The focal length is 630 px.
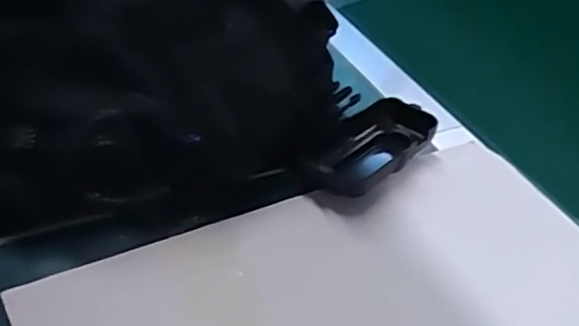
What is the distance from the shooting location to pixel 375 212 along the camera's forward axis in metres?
0.412

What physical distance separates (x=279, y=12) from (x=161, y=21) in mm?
89

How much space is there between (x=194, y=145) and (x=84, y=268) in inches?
4.09

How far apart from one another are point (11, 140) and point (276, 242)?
0.546ft

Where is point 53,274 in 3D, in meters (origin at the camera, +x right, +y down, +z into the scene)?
(-0.132, 0.063, 0.350)

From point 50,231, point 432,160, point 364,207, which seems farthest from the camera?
point 432,160

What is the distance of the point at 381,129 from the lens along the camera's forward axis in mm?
473

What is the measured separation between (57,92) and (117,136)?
49 mm

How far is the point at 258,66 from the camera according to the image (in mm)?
432

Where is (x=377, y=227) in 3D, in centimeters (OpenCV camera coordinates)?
(5.6, 4.2, 40.3)

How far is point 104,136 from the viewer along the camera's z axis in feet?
1.271

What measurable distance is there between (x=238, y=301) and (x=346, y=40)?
0.287 metres

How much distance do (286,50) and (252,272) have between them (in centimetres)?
16.2

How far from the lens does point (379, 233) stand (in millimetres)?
400

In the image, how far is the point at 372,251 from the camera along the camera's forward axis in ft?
1.274

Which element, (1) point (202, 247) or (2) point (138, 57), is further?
(2) point (138, 57)

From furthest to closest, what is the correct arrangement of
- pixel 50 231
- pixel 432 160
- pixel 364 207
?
pixel 432 160 → pixel 364 207 → pixel 50 231

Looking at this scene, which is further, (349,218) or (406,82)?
(406,82)

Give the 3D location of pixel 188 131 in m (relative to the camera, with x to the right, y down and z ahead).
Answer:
(-0.065, -0.019, 0.409)

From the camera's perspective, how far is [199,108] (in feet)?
1.357

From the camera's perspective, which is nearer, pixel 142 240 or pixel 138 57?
pixel 142 240

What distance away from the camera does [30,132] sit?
0.379 metres

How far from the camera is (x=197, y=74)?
41.7 cm
